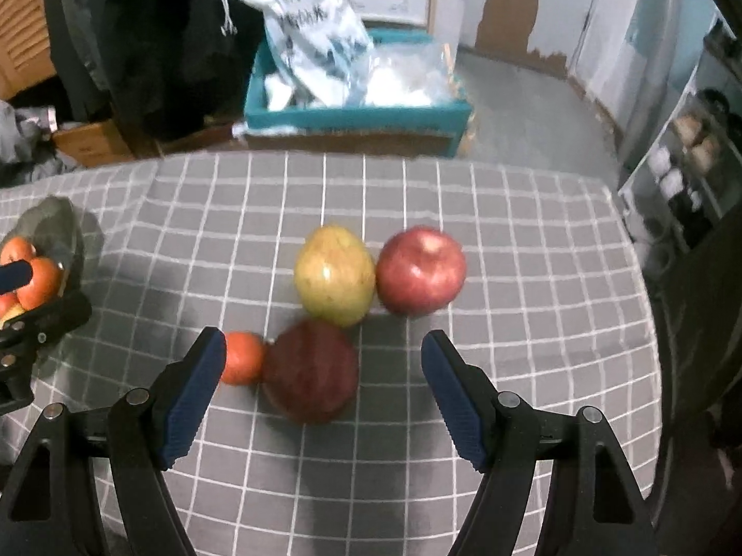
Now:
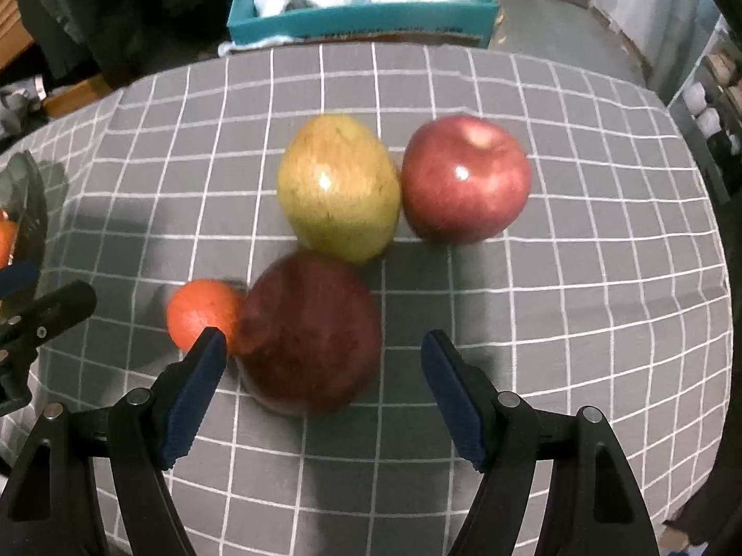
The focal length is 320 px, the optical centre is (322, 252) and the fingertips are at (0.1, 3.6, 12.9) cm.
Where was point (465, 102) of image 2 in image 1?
[430, 207]
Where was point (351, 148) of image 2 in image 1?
[345, 253]
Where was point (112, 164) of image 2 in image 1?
[150, 229]
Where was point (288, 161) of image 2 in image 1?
[305, 259]
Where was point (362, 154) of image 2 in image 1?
[352, 258]
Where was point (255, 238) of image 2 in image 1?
[270, 304]
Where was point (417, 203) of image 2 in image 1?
[385, 290]
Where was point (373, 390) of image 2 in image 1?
[351, 412]
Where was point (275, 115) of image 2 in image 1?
[286, 209]
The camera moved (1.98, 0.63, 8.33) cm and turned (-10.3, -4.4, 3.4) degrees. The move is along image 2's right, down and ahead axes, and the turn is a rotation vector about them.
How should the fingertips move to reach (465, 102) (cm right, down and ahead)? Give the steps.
Same point in image 1: (430, 207)
Lens distortion: too large to triangulate
Depth by eye ≈ 20.2 cm
Right of the camera ≈ 10.6 cm
Down from the camera ≈ -11.2 cm
From the fingertips = (right, down, depth) − fingertips = (10.6, -11.2, 20.2) − (0.1, 3.6, 12.9) = (10.5, -14.8, 7.3) cm
Between the fingers? no
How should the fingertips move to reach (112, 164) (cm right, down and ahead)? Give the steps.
Same point in image 1: (150, 229)
Lens distortion: too large to triangulate
Depth by eye ≈ 22.2 cm
Right of the camera ≈ -18.0 cm
Down from the camera ≈ -7.5 cm
From the fingertips = (right, down, depth) − fingertips = (-18.0, -7.5, 22.2) − (0.1, 3.6, 12.9) = (-18.1, -11.1, 9.3) cm
Between the fingers? no
